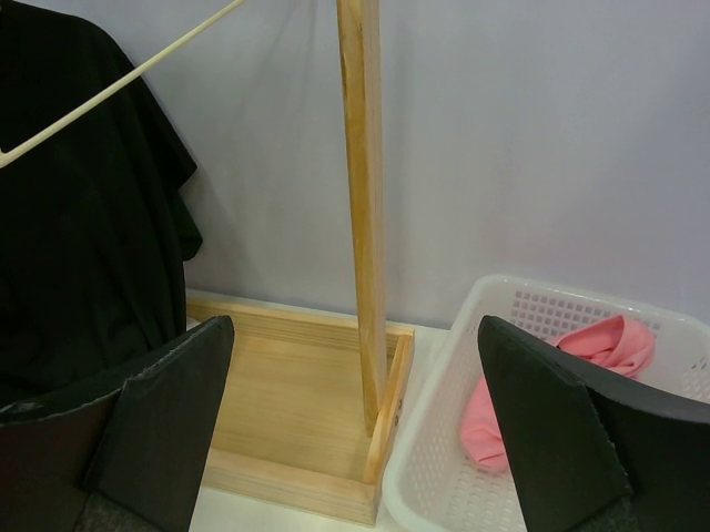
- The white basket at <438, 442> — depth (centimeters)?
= 43.1
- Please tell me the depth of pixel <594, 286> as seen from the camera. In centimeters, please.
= 53.8
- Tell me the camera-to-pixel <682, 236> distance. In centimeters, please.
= 47.4
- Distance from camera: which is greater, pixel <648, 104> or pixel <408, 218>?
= pixel <408, 218>
